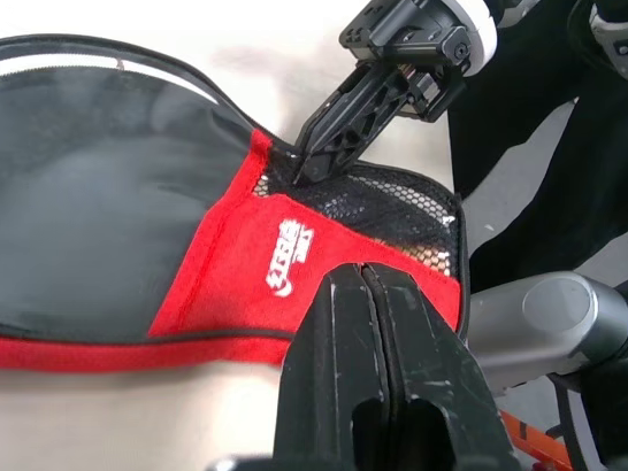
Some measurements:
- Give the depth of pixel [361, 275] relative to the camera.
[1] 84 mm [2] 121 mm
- [1] 84 mm
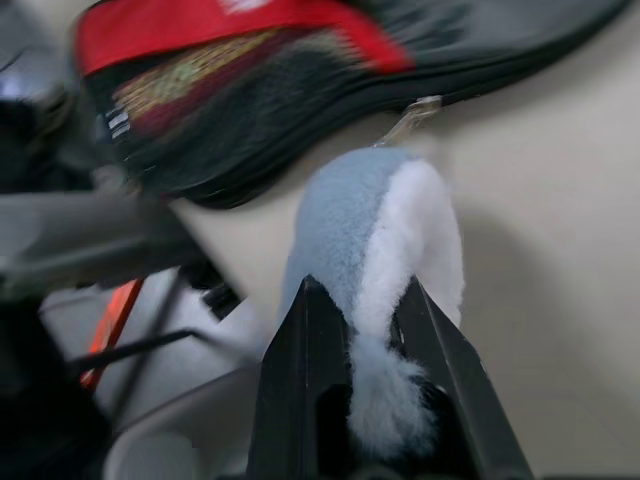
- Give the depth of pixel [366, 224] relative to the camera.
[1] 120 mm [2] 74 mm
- [2] 74 mm
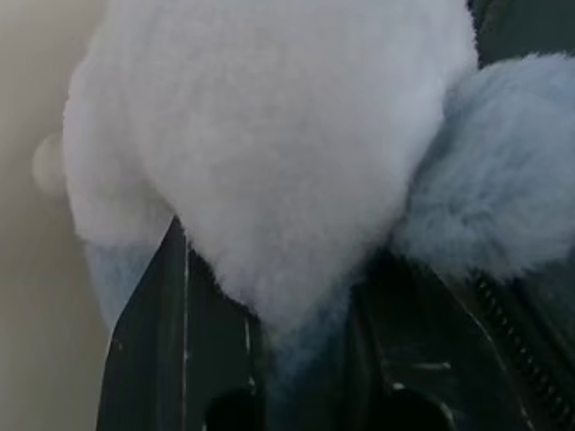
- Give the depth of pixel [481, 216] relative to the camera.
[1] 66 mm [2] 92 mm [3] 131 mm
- [1] 66 mm
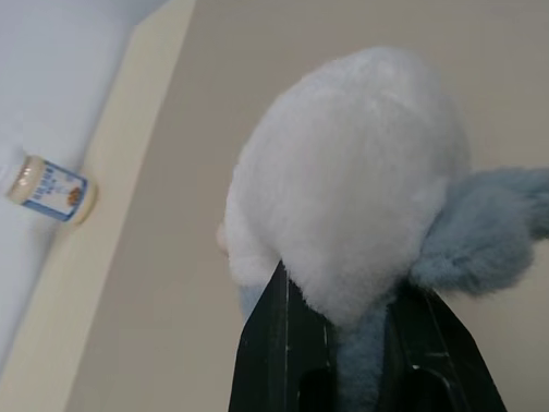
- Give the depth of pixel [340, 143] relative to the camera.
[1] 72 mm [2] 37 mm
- [1] 72 mm
